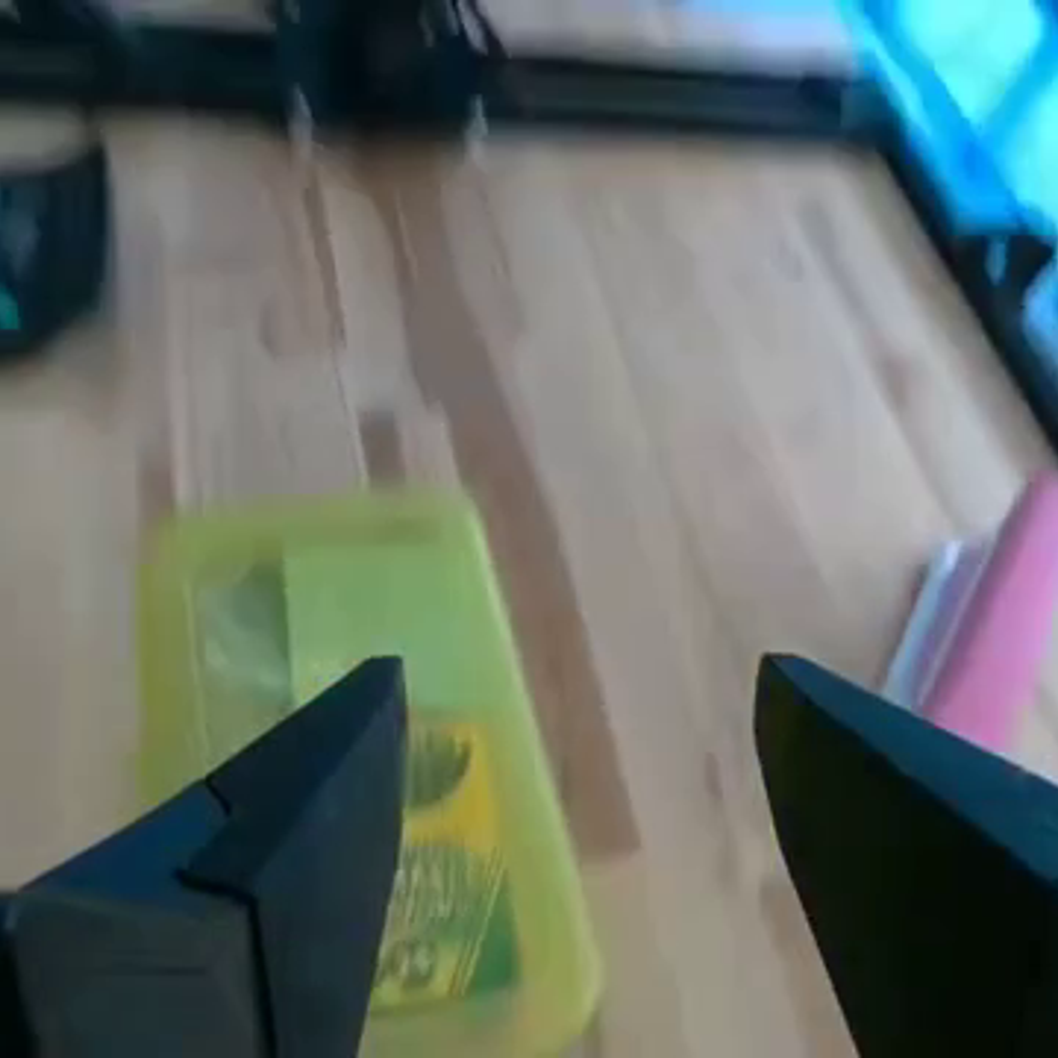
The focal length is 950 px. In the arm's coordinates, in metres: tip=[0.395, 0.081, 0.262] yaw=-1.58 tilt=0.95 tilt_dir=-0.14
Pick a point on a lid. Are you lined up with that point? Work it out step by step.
Lid: at (489, 706)
Where the gripper would land if lowered straight down: (394, 997)
Offset right in the image ~ 0.033 m
Offset up in the image ~ 0.112 m
Image right, in the arm's axes = (cos(yaw), sin(yaw)) = (cos(-1.58), sin(-1.58)) = (-0.009, -1.000)
Image up, in the arm's axes = (-sin(yaw), cos(yaw)) = (1.000, -0.009)
Move = offset right * image right + offset up * image up = 0.033 * (-0.009, -1.000) + 0.112 * (1.000, -0.009) = (0.112, -0.034) m
Goal = tip + move = (0.395, 0.081) + (0.112, -0.034) = (0.507, 0.047) m
Distance to move = sqrt(0.112**2 + (-0.034)**2) = 0.117 m
Lined up (within 0.02 m)? 0.117 >= 0.02, so no
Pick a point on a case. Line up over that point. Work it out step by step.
Case: at (362, 624)
Where the gripper would land if lowered straight down: (394, 997)
Offset right in the image ~ -0.023 m
Offset up in the image ~ 0.141 m
Image right, in the arm's axes = (cos(yaw), sin(yaw)) = (cos(-1.58), sin(-1.58)) = (-0.009, -1.000)
Image up, in the arm's axes = (-sin(yaw), cos(yaw)) = (1.000, -0.009)
Move = offset right * image right + offset up * image up = -0.023 * (-0.009, -1.000) + 0.141 * (1.000, -0.009) = (0.141, 0.022) m
Goal = tip + move = (0.395, 0.081) + (0.141, 0.022) = (0.536, 0.103) m
Distance to move = sqrt(0.141**2 + 0.022**2) = 0.143 m
Lined up before the move (within 0.02 m)? 0.143 >= 0.02, so no
